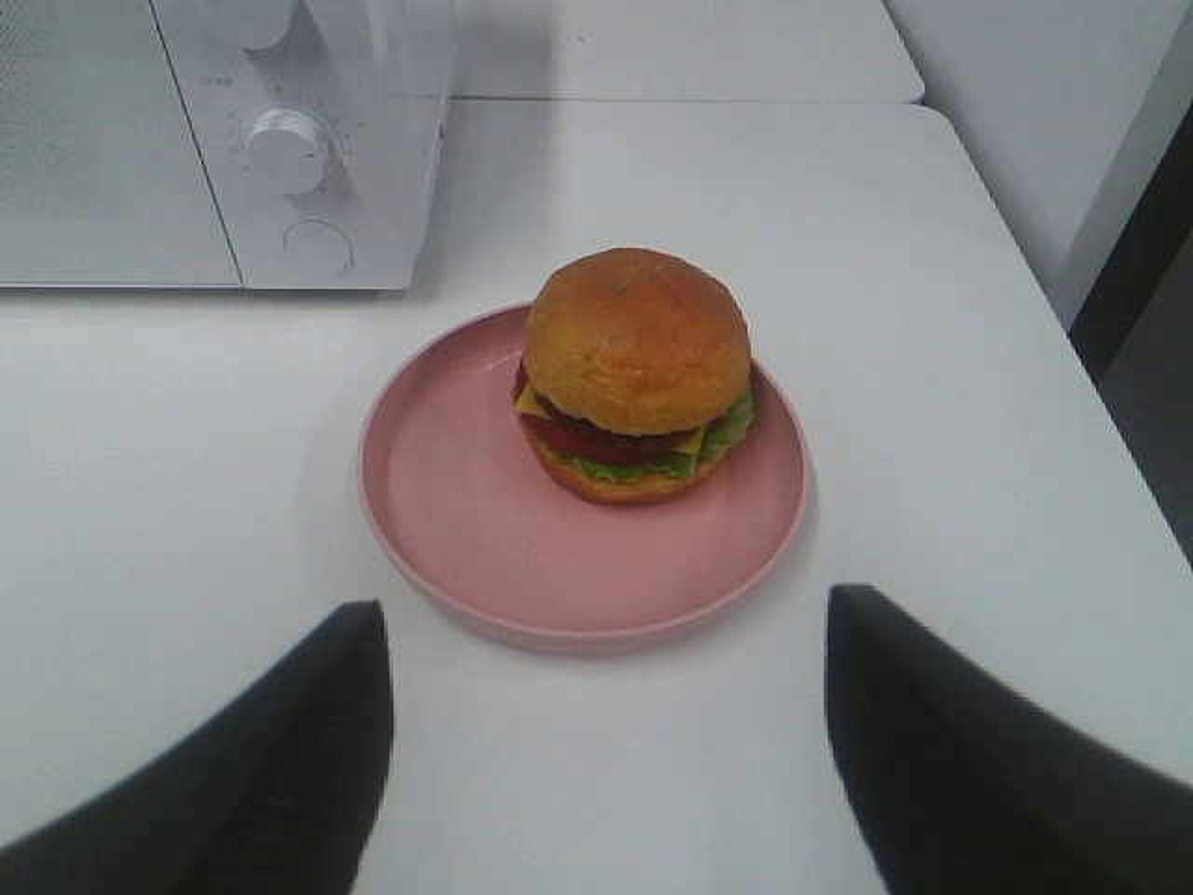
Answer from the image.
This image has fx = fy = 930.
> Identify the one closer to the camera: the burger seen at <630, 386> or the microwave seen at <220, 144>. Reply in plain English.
The burger, it seems.
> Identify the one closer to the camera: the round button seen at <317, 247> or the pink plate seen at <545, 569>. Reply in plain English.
The pink plate, it seems.
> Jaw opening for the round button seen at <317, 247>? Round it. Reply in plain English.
4 centimeters
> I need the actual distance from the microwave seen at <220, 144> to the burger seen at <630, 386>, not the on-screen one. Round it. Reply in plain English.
Somewhere around 24 centimeters.
